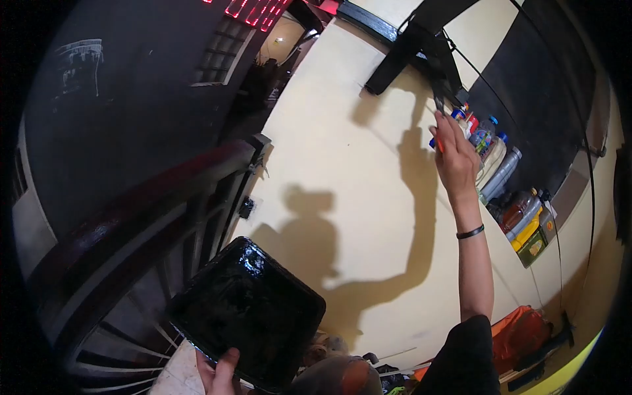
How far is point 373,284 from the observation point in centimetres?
63.6

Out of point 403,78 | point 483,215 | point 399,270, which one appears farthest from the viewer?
point 399,270

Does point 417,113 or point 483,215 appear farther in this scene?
point 483,215

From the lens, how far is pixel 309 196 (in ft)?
1.792

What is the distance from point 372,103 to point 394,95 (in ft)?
0.172

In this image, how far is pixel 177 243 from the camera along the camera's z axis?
297 mm

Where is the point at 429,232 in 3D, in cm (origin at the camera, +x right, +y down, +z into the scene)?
(30.7, 10.8, 51.3)

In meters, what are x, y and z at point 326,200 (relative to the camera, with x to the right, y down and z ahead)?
(0.012, 0.017, 0.541)

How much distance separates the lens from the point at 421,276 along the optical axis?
0.581 m

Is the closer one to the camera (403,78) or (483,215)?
(403,78)

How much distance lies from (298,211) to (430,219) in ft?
1.235

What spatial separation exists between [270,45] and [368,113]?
7.325 metres

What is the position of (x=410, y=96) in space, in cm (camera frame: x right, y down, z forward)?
(19.2, -21.5, 37.4)

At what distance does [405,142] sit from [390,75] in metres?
0.169

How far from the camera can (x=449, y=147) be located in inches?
10.12

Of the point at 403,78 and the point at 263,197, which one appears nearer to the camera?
the point at 403,78

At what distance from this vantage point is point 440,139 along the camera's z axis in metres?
0.270

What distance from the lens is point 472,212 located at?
0.288 meters

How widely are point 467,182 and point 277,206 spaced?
0.483 metres

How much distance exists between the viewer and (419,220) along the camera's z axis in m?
0.506

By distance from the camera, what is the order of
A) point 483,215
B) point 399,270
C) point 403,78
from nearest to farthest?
point 403,78
point 483,215
point 399,270

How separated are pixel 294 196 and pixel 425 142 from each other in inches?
14.32

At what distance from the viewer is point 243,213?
1.978 feet
